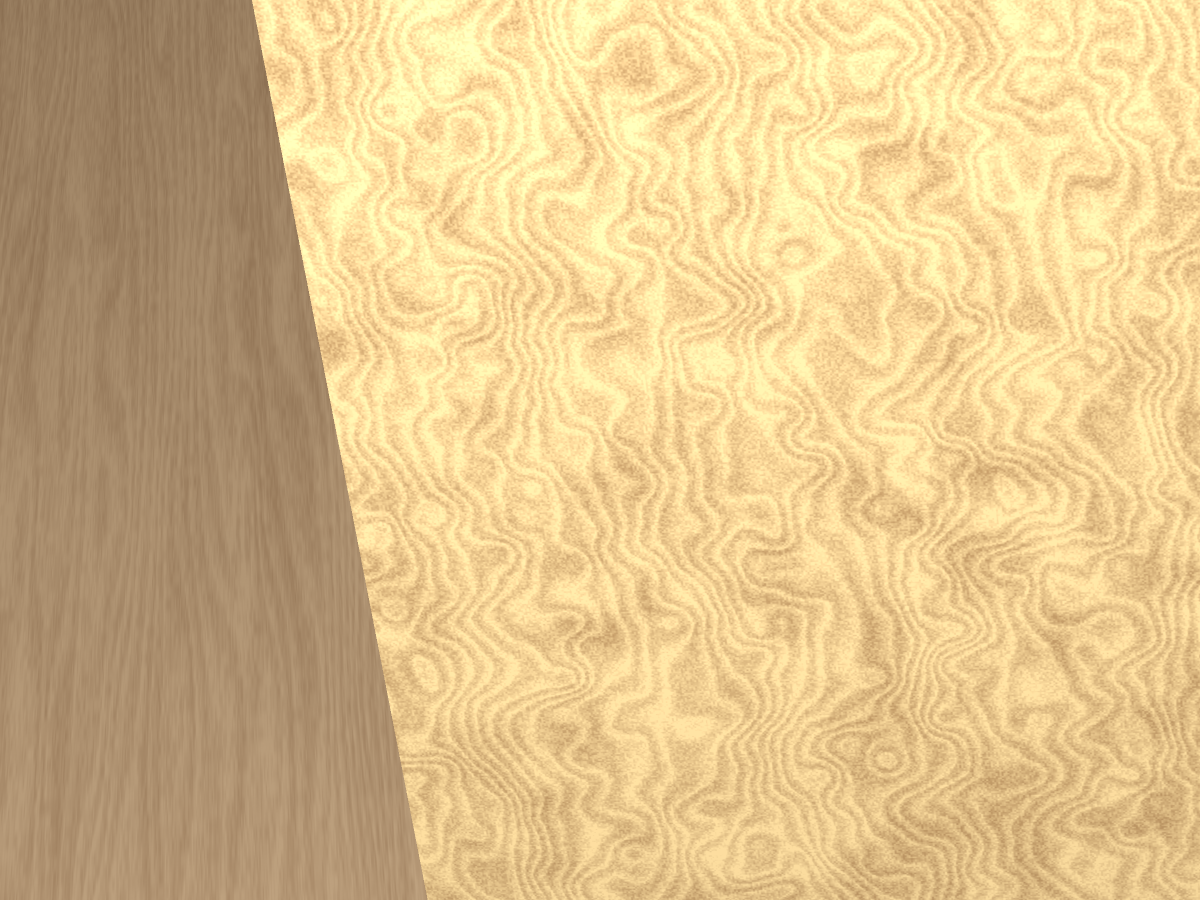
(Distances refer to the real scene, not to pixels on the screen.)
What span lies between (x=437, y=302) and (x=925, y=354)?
0.272 feet

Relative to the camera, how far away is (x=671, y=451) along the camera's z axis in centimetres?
65.7

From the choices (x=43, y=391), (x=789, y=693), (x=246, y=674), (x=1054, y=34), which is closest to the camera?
(x=1054, y=34)

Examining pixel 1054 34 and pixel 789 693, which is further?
pixel 789 693

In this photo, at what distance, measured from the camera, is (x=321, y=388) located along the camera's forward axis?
1.32m

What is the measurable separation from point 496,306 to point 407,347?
1.8cm

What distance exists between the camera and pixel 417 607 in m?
0.68

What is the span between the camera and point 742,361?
64.5 centimetres

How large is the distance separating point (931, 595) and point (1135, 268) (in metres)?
0.08

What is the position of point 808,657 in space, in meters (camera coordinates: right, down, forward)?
(0.037, 0.037, 0.681)

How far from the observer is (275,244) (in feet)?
4.59

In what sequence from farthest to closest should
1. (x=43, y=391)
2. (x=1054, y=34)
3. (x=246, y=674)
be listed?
1. (x=43, y=391)
2. (x=246, y=674)
3. (x=1054, y=34)

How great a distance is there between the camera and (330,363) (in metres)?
0.65

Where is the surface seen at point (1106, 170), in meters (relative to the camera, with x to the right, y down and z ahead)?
(0.082, -0.045, 0.616)

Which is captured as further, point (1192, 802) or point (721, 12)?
point (1192, 802)

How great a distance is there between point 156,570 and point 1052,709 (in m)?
0.60

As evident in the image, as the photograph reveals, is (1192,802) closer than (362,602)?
Yes

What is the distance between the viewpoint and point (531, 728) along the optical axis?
0.70 meters

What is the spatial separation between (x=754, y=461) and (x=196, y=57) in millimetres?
900

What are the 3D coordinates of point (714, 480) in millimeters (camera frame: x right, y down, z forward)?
(20, 5, 660)

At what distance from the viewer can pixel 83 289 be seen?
4.555 feet

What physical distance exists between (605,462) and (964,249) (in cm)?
7.6

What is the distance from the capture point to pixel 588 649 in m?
0.69
